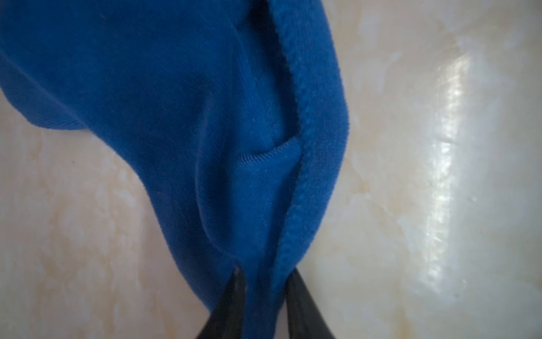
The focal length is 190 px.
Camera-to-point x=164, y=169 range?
10.6 cm
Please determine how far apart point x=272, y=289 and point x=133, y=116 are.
10.8 cm
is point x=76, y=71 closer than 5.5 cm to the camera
No
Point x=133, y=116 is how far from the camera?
10.2 cm
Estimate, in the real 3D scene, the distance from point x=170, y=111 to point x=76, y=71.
5.4 cm
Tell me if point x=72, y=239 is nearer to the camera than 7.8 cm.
No
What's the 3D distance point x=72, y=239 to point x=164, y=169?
10.0 cm
